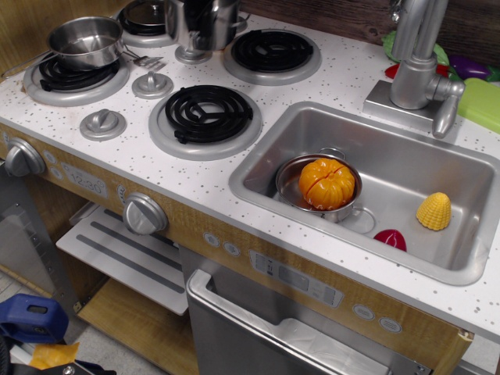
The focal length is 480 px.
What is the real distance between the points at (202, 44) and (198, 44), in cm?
0.4
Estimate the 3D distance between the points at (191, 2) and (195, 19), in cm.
2.2
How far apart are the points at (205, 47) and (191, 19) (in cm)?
6.4
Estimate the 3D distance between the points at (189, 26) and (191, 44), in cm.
2.0
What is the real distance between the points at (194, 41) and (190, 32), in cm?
1.6
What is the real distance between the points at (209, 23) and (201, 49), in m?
0.030
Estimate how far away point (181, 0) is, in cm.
48.2
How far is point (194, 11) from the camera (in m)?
0.482
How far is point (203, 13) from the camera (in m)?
0.480
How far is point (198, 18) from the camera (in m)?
0.477
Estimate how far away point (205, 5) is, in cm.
48.6
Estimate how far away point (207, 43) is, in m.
0.526
